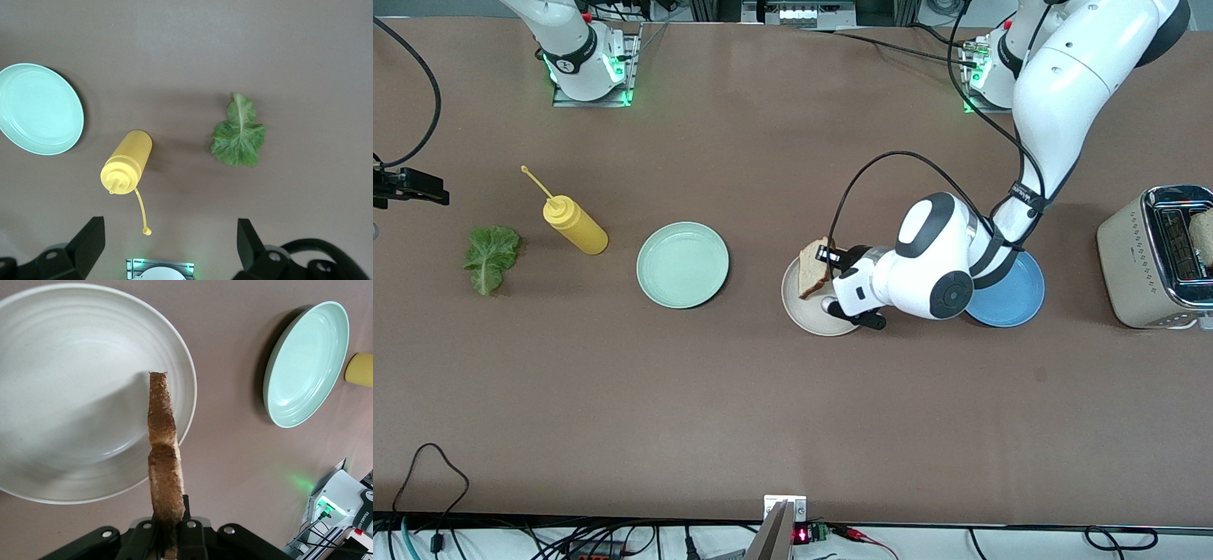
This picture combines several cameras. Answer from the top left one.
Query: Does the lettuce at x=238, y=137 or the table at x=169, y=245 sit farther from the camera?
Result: table
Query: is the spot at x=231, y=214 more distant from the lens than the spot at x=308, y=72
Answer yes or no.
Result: Yes.
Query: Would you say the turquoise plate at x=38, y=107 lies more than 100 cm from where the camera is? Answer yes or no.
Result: No.
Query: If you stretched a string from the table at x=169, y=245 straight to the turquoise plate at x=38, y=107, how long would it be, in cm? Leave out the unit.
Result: 48.1
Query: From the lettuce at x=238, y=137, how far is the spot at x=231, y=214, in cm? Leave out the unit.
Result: 21.7
